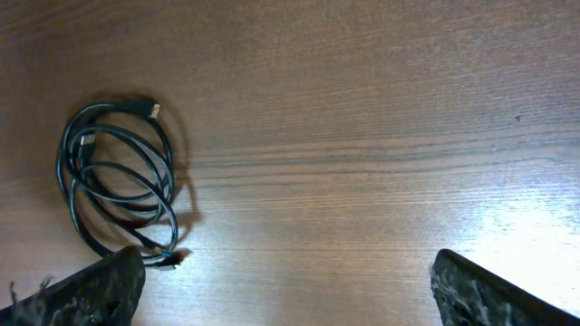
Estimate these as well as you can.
**Question:** Tell me how far into the scene the surface at (90, 147) sits, measured from the camera. [centimeters]
**Answer:** 29.8 cm

**Question:** camera to the surface at (297, 258) distance pls
[centimeters]
**Answer:** 28.1 cm

**Question:** What distance is the surface at (490, 122) from the camera at in centimeters?
**Answer:** 20.6 cm

**Question:** Tell me the distance from the viewpoint to the surface at (207, 45). [centimeters]
**Answer:** 24.0 cm

**Question:** What's the z-distance of the surface at (352, 43) from the camera in centimeters?
**Answer:** 21.3 cm

**Question:** How far is it from the surface at (352, 43) over to the surface at (540, 184) in centimeters?
**Answer:** 16.9 cm

**Question:** How far apart, point to point, are the surface at (514, 228) and the surface at (207, 45) in centimeters?
**Answer:** 28.1 cm

